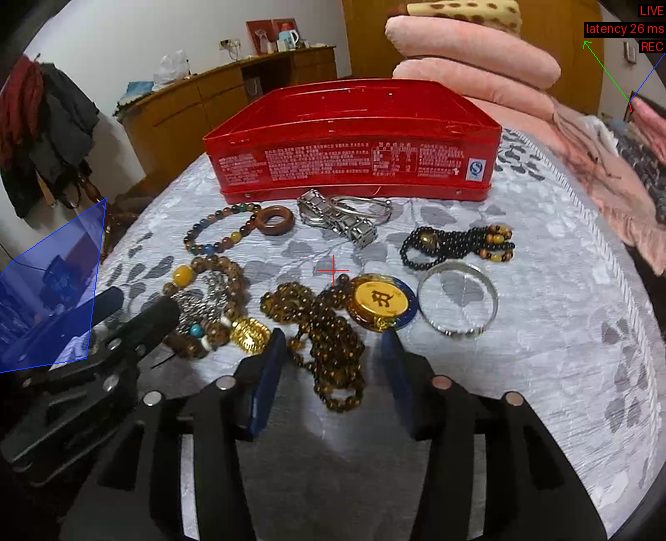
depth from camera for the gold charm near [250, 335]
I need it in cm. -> 12.6 cm
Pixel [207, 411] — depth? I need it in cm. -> 6.0 cm
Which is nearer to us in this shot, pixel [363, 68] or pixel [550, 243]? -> Pixel [550, 243]
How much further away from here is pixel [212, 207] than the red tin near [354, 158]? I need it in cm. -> 4.9 cm
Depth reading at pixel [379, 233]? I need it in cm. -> 17.5 cm
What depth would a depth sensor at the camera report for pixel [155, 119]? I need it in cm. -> 97.4 cm
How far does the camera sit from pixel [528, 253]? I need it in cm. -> 14.7 cm
